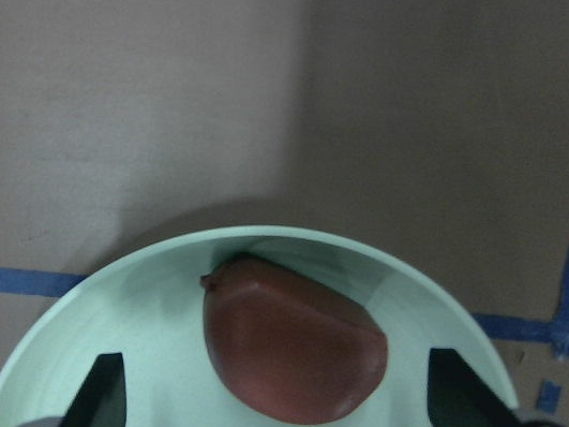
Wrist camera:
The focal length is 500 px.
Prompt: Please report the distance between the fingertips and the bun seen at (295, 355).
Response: 11 mm.

